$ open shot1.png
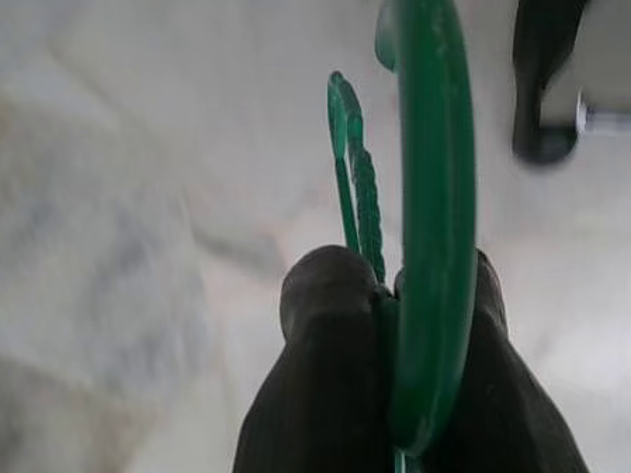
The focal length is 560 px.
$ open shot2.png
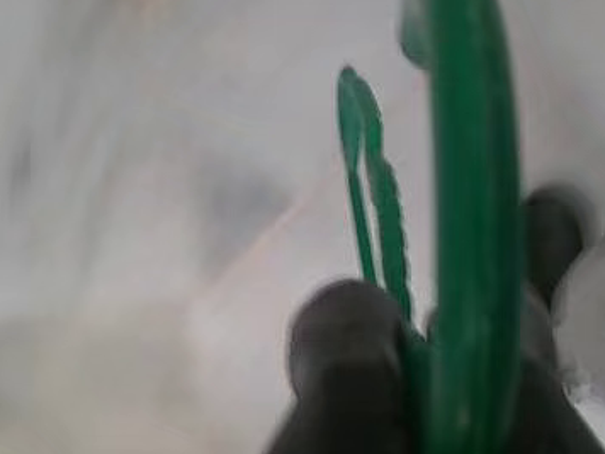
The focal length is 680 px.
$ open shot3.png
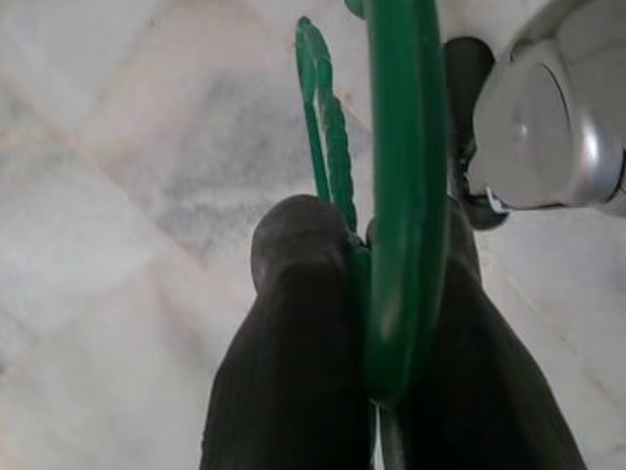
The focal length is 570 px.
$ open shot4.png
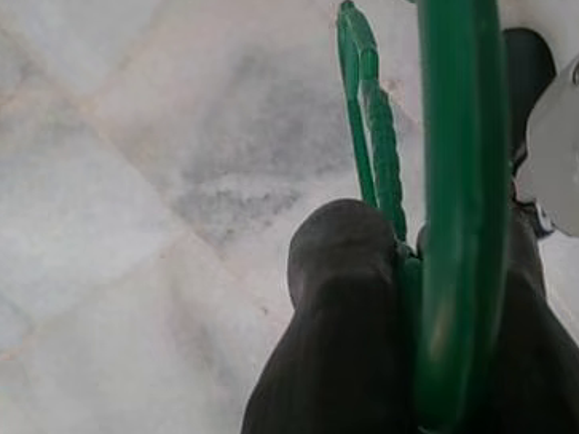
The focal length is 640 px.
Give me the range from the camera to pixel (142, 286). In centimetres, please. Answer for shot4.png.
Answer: 71.2 centimetres
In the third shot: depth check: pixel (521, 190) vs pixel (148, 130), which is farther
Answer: pixel (148, 130)
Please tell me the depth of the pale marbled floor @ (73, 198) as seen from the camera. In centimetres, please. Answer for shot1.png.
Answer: 66.5 centimetres
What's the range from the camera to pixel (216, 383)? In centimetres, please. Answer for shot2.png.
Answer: 68.8 centimetres
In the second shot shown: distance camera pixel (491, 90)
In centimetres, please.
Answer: 6.0 centimetres
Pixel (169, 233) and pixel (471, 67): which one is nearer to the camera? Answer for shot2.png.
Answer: pixel (471, 67)
